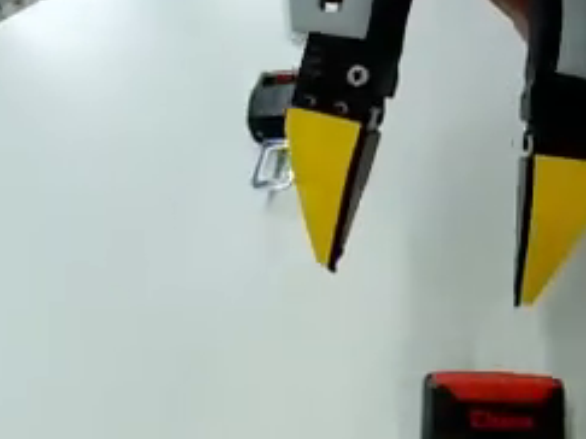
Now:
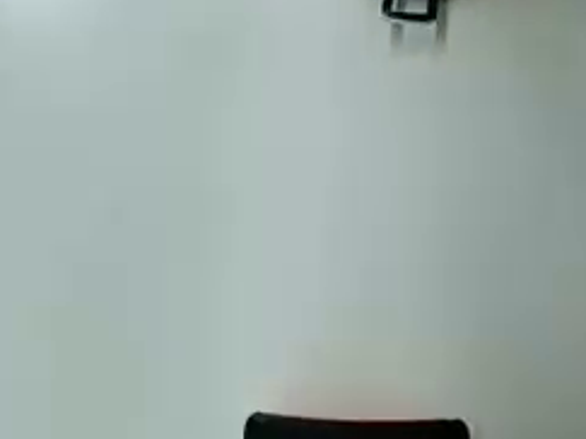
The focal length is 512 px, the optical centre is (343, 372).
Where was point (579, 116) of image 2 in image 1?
[421, 287]
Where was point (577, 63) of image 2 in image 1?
[433, 232]
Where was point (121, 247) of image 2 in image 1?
[87, 394]
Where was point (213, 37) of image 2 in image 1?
[157, 219]
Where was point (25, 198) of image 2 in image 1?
[25, 344]
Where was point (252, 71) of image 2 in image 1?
[179, 255]
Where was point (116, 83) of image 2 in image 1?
[89, 254]
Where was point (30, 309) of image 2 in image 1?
[28, 431]
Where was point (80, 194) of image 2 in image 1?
[62, 348]
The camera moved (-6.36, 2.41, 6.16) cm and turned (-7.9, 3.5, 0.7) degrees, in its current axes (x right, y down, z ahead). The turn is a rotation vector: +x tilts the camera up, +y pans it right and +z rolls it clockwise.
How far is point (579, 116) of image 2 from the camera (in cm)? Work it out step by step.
Match in image 1: (421, 287)
Lens distortion: too large to triangulate
Estimated depth ≈ 15.2 cm
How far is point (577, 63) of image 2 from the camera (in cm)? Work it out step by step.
Match in image 1: (433, 232)
Lens distortion: too large to triangulate
Estimated depth ≈ 15.7 cm
